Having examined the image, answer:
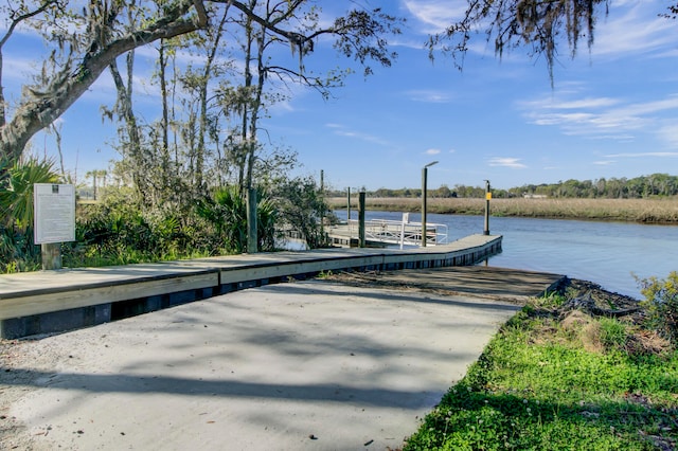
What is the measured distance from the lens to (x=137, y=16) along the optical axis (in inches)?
311

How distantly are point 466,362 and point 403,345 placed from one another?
0.54 meters

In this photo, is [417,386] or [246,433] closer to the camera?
[246,433]

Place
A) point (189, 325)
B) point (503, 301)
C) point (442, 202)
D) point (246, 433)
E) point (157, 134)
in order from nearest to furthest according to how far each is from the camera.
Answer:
1. point (246, 433)
2. point (189, 325)
3. point (503, 301)
4. point (157, 134)
5. point (442, 202)

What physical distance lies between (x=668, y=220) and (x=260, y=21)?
3747 cm

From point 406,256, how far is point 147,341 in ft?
23.2

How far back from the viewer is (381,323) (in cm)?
395

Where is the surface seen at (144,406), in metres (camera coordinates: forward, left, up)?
(2.27, 1.05, -0.98)

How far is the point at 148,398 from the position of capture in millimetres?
2357

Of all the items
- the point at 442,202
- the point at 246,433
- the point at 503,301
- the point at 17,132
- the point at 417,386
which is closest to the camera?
the point at 246,433

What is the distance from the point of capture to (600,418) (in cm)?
216

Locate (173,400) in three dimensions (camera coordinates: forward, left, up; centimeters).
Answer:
(234, 92, -98)

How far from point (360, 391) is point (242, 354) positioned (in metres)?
1.02

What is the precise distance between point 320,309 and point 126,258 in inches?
137

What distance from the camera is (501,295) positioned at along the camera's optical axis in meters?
5.58

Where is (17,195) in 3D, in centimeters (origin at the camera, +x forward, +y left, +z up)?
(557, 427, 40)

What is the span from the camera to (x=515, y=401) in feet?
7.66

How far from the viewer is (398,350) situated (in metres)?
3.21

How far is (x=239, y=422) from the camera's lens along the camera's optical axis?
83.4 inches

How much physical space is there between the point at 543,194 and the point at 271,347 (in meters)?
78.8

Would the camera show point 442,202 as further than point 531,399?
Yes

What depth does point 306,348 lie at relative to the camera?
3.21 m

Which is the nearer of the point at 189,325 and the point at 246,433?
the point at 246,433
